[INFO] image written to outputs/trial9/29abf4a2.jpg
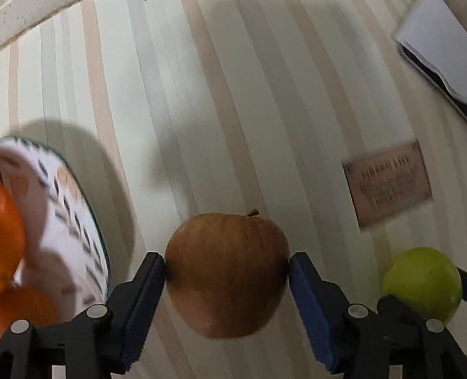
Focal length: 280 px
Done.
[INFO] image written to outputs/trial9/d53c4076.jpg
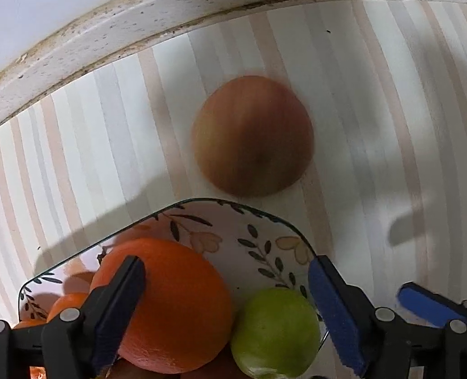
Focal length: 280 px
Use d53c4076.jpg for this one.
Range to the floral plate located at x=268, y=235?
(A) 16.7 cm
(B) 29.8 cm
(A)
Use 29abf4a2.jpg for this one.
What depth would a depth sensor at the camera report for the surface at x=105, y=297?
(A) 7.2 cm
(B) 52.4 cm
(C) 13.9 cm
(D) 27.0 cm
(C)
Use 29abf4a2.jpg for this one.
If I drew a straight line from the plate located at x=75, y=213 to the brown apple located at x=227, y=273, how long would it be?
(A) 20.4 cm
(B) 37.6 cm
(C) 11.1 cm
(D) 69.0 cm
(C)
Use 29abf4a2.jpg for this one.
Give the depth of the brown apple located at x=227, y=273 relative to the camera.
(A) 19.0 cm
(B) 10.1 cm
(B)
